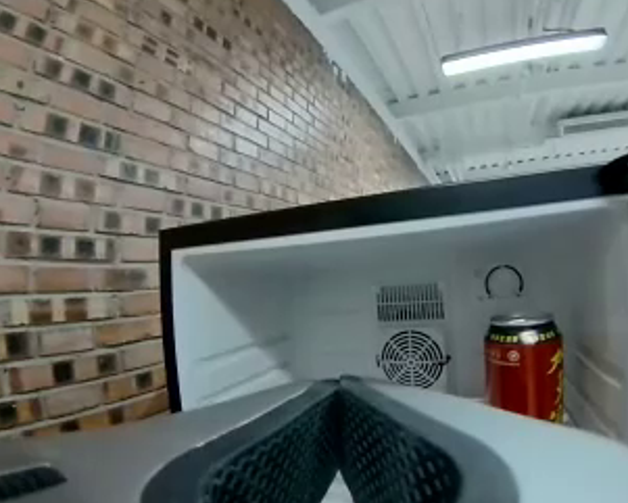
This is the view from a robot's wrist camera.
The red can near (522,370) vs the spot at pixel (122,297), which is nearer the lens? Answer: red can near (522,370)
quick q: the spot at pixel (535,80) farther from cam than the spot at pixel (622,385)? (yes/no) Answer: Yes
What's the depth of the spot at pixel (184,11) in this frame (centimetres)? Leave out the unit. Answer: 76.7
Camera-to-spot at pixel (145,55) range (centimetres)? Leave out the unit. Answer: 67.9
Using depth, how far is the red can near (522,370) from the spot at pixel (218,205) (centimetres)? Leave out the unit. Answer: 85.8
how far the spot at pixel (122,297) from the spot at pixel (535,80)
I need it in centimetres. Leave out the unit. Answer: 322.5
